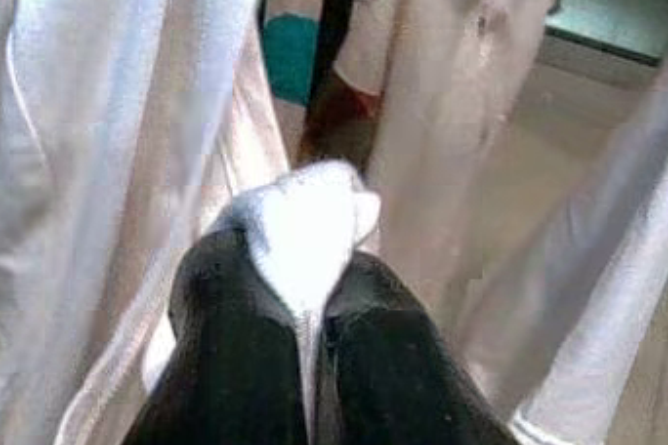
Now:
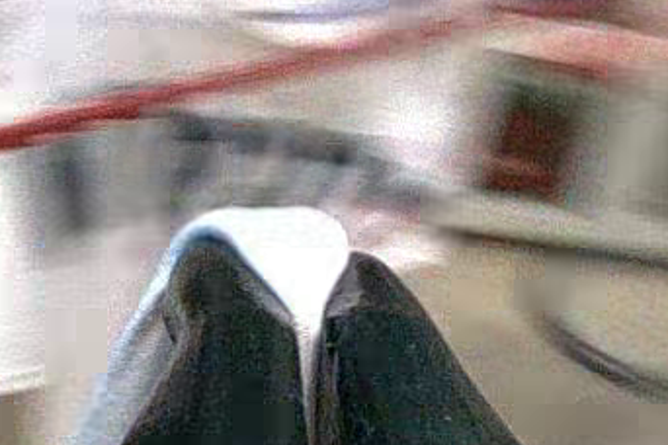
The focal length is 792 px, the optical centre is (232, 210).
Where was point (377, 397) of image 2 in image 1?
on the gripper
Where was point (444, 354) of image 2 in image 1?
on the gripper
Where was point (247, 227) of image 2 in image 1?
moved
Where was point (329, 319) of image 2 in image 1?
on the gripper
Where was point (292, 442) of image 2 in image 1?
on the gripper
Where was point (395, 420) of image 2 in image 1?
on the gripper
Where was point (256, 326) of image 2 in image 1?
on the gripper
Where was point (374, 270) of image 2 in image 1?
on the gripper
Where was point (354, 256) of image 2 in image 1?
on the gripper
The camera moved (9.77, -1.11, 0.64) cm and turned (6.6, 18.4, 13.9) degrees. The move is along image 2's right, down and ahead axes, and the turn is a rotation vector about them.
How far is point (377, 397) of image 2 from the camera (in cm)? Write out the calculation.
Same point in image 1: it moves with the camera, so can't triangulate
Depth ≈ 6.7 cm
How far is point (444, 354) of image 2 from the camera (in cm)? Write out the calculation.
Same point in image 1: it moves with the camera, so can't triangulate
Depth ≈ 7.7 cm
